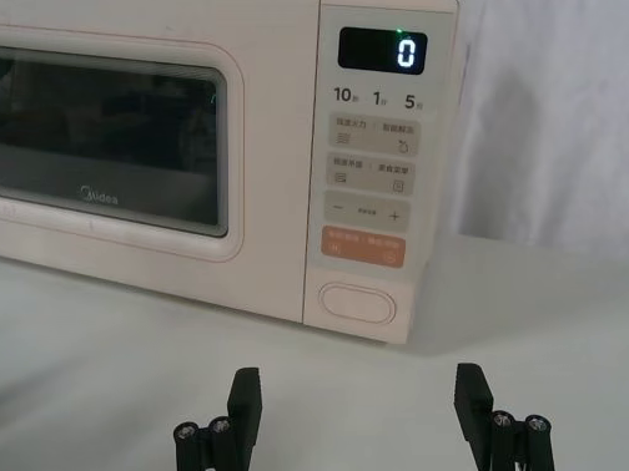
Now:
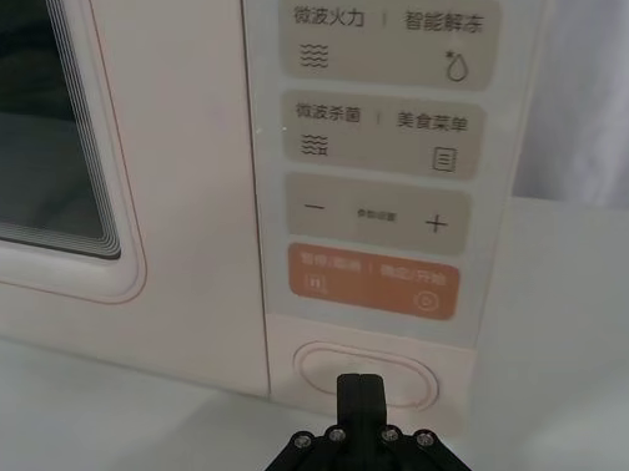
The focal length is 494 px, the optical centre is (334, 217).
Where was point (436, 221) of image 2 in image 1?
[394, 215]
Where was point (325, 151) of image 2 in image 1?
[345, 180]
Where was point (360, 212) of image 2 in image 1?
[359, 210]
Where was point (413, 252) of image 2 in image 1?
[384, 231]
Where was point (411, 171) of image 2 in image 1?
[383, 191]
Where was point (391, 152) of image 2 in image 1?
[375, 182]
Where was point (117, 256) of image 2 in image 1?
[225, 235]
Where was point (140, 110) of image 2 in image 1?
[257, 157]
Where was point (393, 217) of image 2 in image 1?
[375, 213]
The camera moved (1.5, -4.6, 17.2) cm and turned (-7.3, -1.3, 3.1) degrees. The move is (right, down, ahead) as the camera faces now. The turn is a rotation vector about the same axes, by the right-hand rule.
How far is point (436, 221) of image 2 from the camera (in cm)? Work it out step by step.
In image 1: (394, 215)
Lens distortion: small
Without the rotation = (394, 215) rotated by (7.3, 1.3, -3.1) degrees = (404, 148)
Disparity in y = 148 − 221 = -73 px
Pixels from centre = 148 − 217 = -69 px
Depth = (focal length × move down − pixels from centre × move ahead) / disparity = (494 × (-4.6) − (-69) × 17.2) / (-73) = (-2272.4 − (-1186.8)) / (-73) = -1085.6 / (-73) = 14.9 cm
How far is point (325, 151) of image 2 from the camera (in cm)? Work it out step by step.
In image 1: (345, 180)
Lens distortion: small
Without the rotation = (345, 180) rotated by (7.3, 1.3, -3.1) degrees = (353, 115)
Disparity in y = 115 − 151 = -36 px
Pixels from centre = 115 − 217 = -102 px
Depth = (focal length × move down − pixels from centre × move ahead) / disparity = (494 × (-4.6) − (-102) × 17.2) / (-36) = (-2272.4 − (-1754.4)) / (-36) = -518 / (-36) = 14.4 cm
